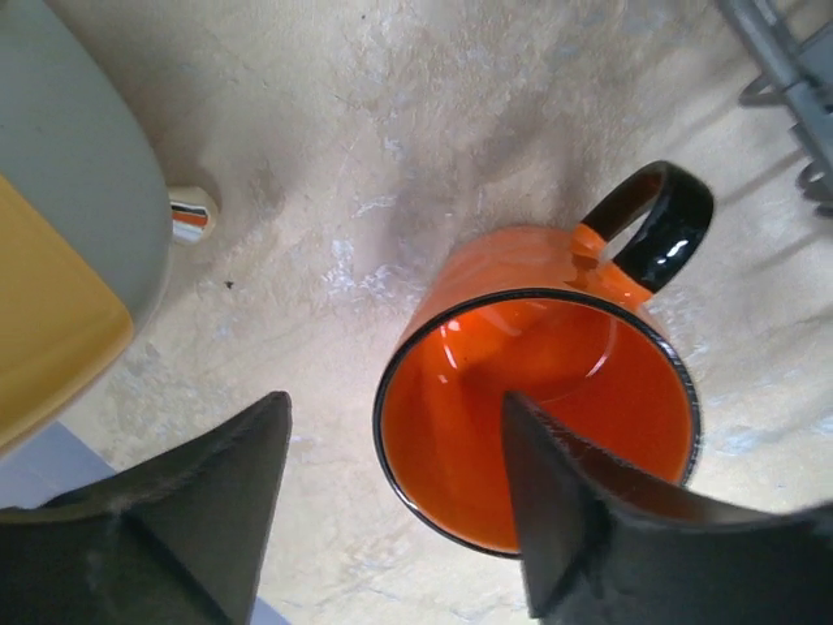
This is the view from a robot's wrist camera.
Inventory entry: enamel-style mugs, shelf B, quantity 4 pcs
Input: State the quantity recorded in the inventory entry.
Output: The recorded quantity is 4 pcs.
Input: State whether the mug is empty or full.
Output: The mug is empty.
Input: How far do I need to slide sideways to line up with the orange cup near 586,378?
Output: right by 7.4 cm
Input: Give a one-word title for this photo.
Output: Mug
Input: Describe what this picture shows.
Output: An orange mug with a black rim and black handle sits on a pale, mottled surface, with dark gripper fingers in front and parts of a grey and yellow object and a metal rack at the edges.
